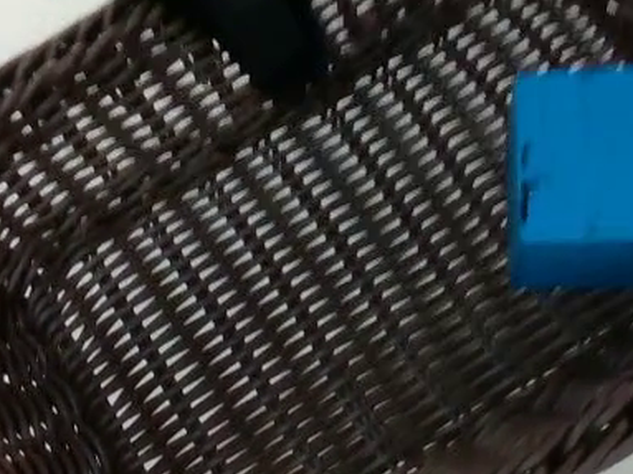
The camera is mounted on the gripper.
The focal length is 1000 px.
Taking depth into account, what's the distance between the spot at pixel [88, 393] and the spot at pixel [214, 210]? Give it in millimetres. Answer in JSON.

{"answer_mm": 95}

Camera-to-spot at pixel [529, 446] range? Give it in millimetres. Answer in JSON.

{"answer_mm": 251}

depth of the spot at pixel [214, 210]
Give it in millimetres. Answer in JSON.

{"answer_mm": 438}

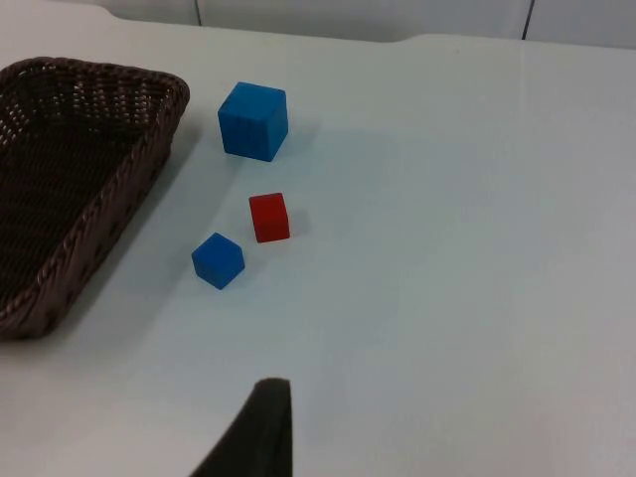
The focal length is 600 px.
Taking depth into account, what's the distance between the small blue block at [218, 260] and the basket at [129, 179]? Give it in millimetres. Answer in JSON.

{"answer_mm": 107}

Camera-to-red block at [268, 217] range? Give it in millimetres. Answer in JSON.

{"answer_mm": 505}

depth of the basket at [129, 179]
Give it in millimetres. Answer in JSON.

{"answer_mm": 505}

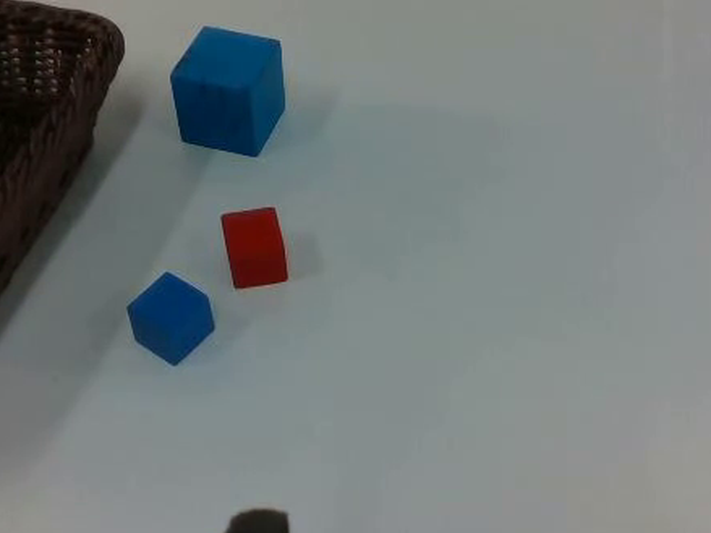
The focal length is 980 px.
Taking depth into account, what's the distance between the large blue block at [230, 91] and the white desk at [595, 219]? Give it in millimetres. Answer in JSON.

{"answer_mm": 216}

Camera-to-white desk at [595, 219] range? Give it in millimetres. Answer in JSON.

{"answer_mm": 552}

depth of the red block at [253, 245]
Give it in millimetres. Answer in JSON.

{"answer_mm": 505}

